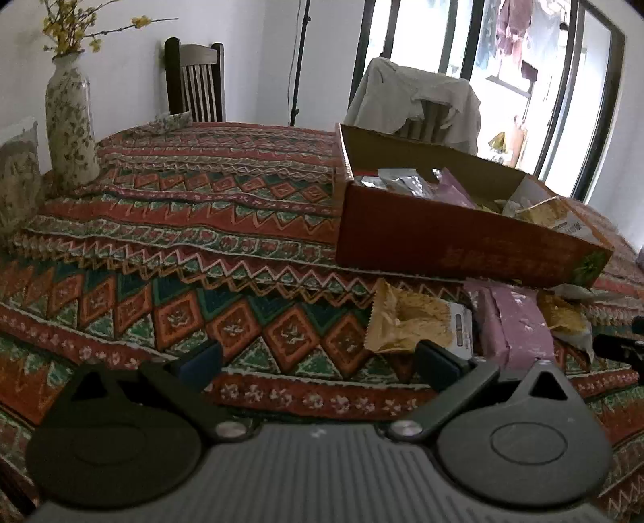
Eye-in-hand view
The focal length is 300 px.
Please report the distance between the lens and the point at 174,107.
Close to 67.4 centimetres.
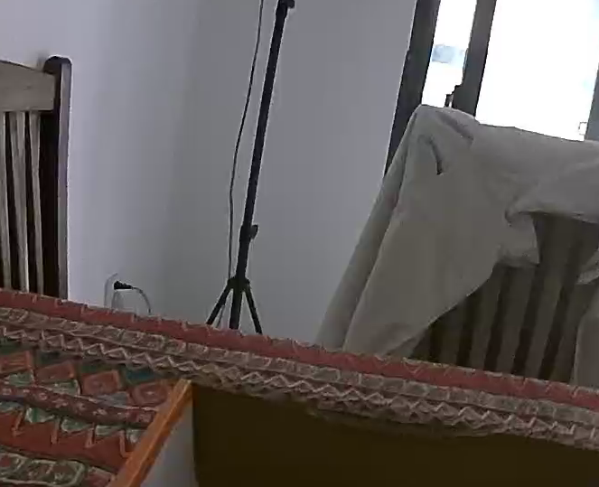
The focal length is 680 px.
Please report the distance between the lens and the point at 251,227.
Close to 168.3 centimetres.
